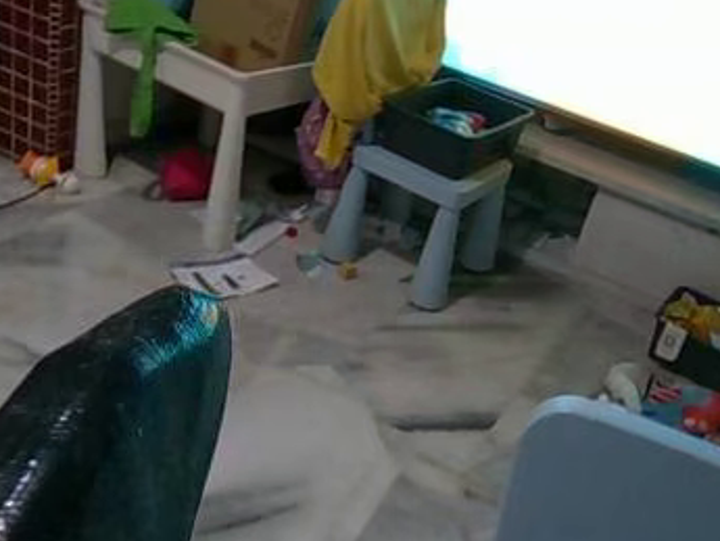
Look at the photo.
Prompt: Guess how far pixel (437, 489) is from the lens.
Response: Pixel (437, 489) sits 53.5 inches from the camera.

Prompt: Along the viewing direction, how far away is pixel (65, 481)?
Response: Relative to the camera, pixel (65, 481) sits at a depth of 2.6 inches.

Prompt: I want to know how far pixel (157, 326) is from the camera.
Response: Seen from the camera, pixel (157, 326) lies at a depth of 3.4 inches.

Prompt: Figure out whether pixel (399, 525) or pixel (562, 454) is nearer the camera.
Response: In the depth comparison of pixel (562, 454) and pixel (399, 525), the closer one is pixel (562, 454).

